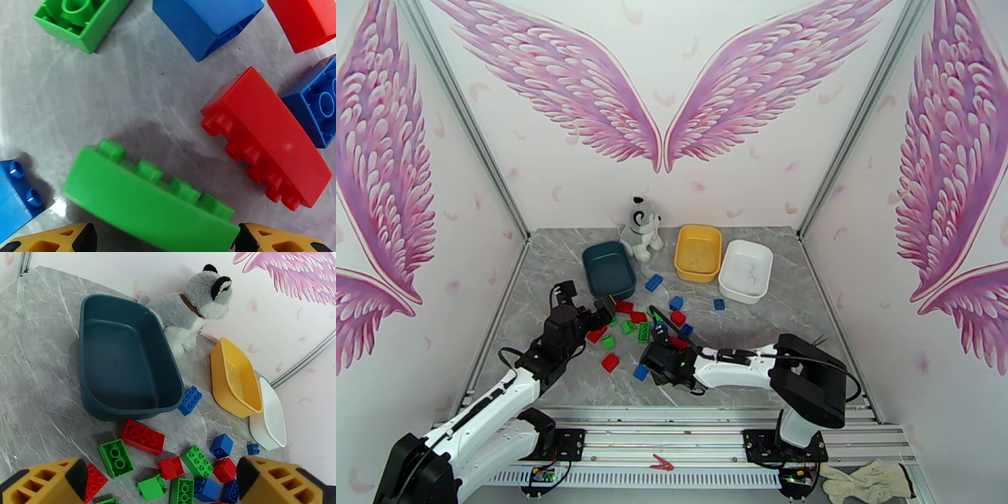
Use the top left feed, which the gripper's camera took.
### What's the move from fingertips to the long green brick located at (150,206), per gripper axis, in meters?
Left 0.007 m, up 0.028 m, back 0.006 m.

